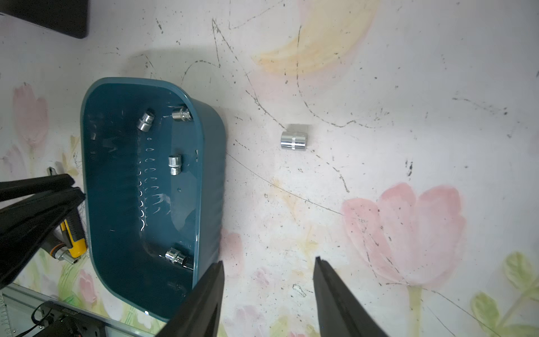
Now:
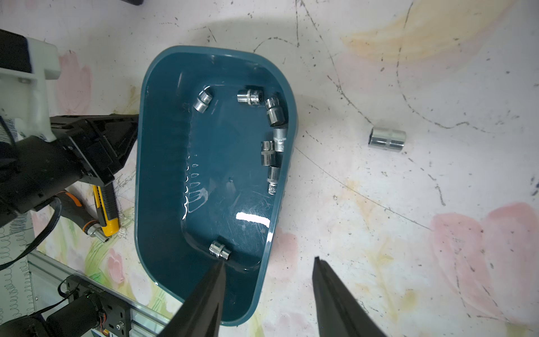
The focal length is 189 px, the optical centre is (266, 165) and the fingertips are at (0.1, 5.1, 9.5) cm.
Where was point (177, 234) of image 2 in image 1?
[136, 246]
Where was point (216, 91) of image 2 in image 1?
[156, 111]
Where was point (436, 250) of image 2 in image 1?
[348, 232]
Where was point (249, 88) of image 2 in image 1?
[182, 107]
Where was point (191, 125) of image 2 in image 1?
[138, 143]
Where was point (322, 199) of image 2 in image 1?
[256, 198]
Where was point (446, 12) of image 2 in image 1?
[326, 32]
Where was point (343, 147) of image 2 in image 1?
[266, 150]
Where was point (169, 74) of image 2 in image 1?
[106, 102]
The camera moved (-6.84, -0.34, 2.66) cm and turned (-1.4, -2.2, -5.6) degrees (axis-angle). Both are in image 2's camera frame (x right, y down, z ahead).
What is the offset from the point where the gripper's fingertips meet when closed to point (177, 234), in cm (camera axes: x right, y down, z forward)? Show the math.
Same point in image 1: (136, 246)
Lens distortion: small
With the camera's turn undone = (136, 246) rotated by (1.4, 2.2, 5.6) degrees = (141, 226)
Shift in x = 141 − 177 = -36 px
Pixels from centre = 141 − 266 = -125 px
Depth = (focal length × move right − pixels from centre × move ahead) ÷ shift = (189 × (-6.84) − (-125) × 2.66) ÷ (-36) = (-1292.76 − (-332.5)) ÷ (-36) = -960.26 ÷ (-36) = 26.7 cm
Right of the camera ≈ -12.5 cm
Down from the camera ≈ 9.1 cm
From the fingertips = (right, down, depth) − fingertips = (-12.5, 9.1, 26.7) − (0.1, 5.1, 9.5) = (-12.6, 4.0, 17.2) cm
Between the fingers? no
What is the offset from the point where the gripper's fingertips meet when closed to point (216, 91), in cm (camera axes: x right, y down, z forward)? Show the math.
Same point in image 1: (156, 111)
Lens distortion: small
With the camera's turn undone = (156, 111) rotated by (1.4, 2.2, 5.6) degrees = (171, 97)
Shift in x = 171 − 216 = -45 px
Pixels from centre = 171 − 266 = -95 px
Depth = (focal length × move right − pixels from centre × move ahead) ÷ shift = (189 × (-6.84) − (-95) × 2.66) ÷ (-45) = (-1292.76 − (-252.7)) ÷ (-45) = -1040.06 ÷ (-45) = 23.1 cm
Right of the camera ≈ -6.2 cm
Down from the camera ≈ -8.4 cm
From the fingertips = (right, down, depth) − fingertips = (-6.2, -8.4, 23.1) − (0.1, 5.1, 9.5) = (-6.3, -13.5, 13.6) cm
Between the fingers? no
